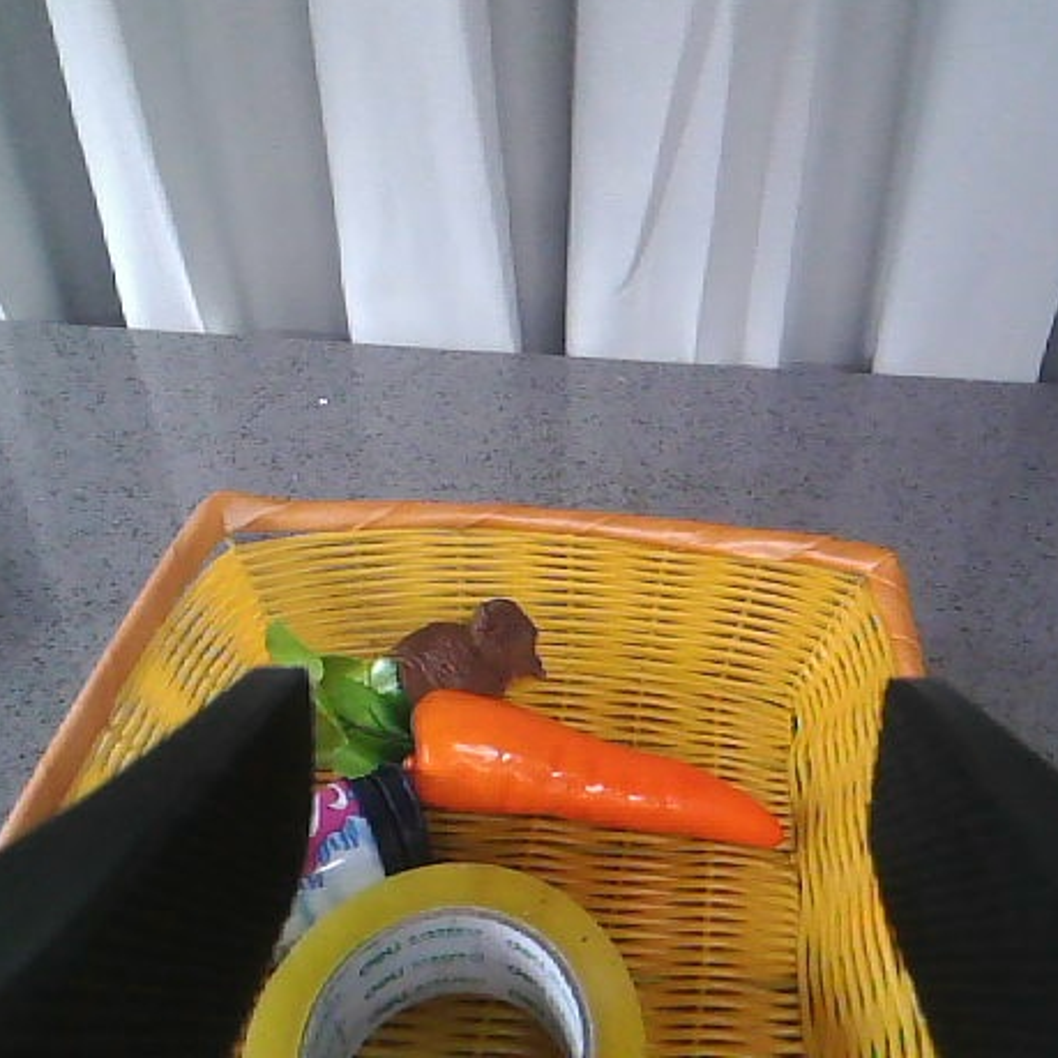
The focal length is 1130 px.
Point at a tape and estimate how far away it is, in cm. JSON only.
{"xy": [452, 930], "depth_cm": 34.8}
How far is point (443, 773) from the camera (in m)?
0.388
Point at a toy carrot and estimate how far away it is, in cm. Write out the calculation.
Position in the image: (489, 757)
Edge pixels: (417, 745), (723, 782)
Apparent size = sqrt((723 - 417)**2 + (782 - 745)**2) = 308 px
Physical size ~ 11.1 cm
Depth = focal length * physical size / apparent size = 1130 * 11.1 / 308 = 40.7 cm
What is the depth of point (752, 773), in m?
0.445
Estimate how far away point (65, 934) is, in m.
0.070
